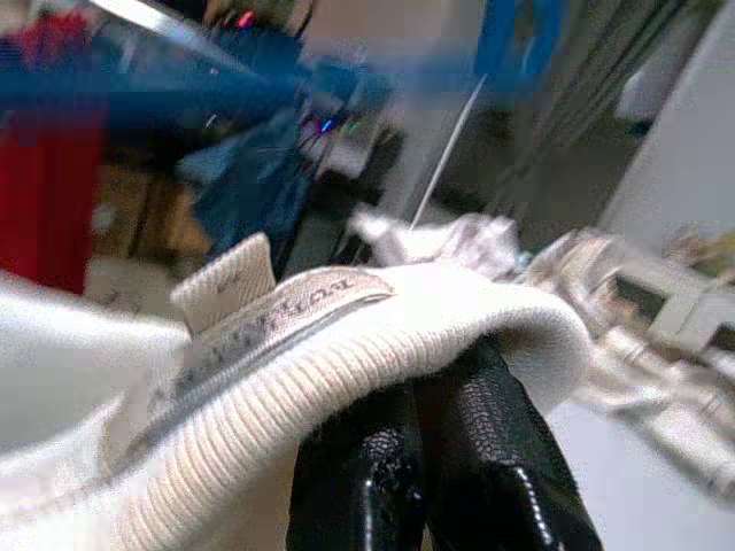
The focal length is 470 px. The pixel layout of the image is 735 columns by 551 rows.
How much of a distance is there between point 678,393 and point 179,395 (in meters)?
0.537

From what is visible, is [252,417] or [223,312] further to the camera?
[223,312]

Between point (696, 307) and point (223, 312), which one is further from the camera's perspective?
point (696, 307)

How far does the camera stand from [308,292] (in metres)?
0.077

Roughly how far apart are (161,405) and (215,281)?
25 millimetres

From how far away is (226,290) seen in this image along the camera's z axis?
86mm

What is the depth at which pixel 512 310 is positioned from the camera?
7.3cm

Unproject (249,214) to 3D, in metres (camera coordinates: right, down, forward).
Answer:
(-0.238, -0.112, 0.930)

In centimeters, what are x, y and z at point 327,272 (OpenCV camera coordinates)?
(-0.7, 0.0, 8.2)

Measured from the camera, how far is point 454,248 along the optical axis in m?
0.784

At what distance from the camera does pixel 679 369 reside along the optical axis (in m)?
0.500

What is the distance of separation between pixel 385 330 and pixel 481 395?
0.051ft

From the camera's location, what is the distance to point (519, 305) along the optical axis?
0.244 ft

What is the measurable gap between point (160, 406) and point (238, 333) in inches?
0.64

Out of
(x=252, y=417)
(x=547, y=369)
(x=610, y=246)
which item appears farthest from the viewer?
(x=610, y=246)

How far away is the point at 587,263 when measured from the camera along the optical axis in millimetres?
673

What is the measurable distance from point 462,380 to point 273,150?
91.5cm

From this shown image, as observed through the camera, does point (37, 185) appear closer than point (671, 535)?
No

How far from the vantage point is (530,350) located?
81mm

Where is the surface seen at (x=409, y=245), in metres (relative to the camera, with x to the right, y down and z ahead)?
(0.067, -0.041, 0.762)

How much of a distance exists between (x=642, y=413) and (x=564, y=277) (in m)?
0.232

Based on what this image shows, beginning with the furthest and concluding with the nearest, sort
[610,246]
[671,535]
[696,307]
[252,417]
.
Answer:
[696,307] → [610,246] → [671,535] → [252,417]

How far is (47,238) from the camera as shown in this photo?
0.891 m
